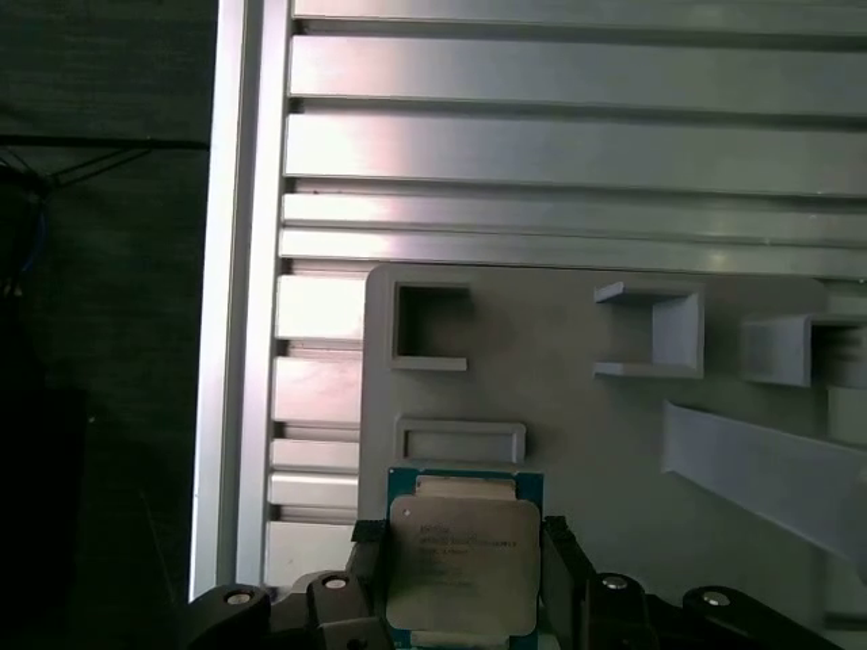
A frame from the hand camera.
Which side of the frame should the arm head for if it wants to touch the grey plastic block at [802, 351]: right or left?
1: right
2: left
1
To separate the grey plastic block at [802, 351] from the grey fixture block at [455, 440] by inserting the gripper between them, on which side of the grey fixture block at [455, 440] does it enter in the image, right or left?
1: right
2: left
1
